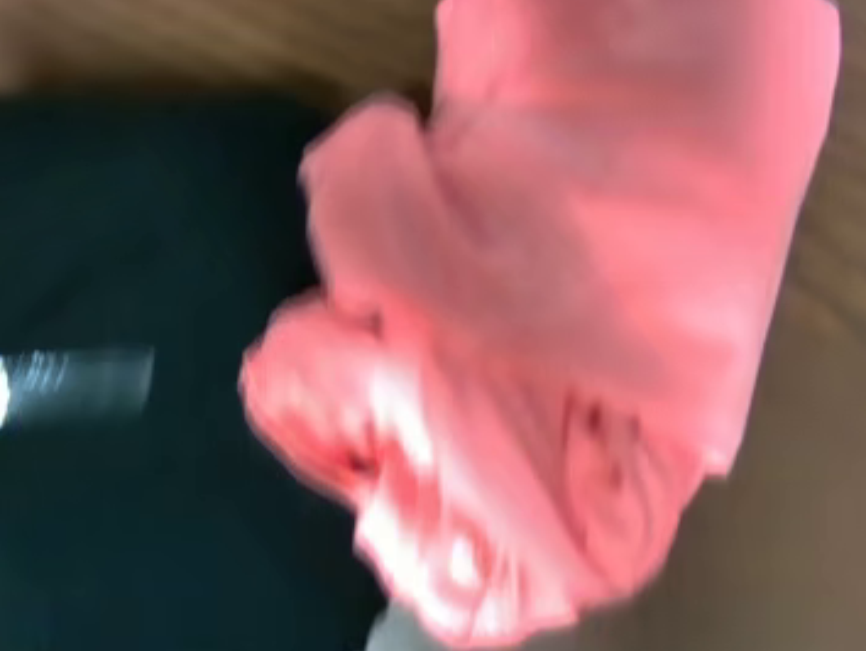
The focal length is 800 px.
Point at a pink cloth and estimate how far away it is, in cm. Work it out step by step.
Position in the image: (505, 385)
Edge pixels: (311, 224), (761, 347)
Size in the image = sqrt((761 - 311)^2 + (347 - 224)^2) = 467 px
True size: about 13.5 cm
Depth = focal length * true size / size in the image = 800 * 13.5 / 467 = 23.1 cm
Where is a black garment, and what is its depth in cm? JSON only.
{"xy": [91, 223], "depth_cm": 21.2}
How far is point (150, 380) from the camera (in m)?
0.218
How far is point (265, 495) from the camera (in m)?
0.226
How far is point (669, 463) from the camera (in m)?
0.228
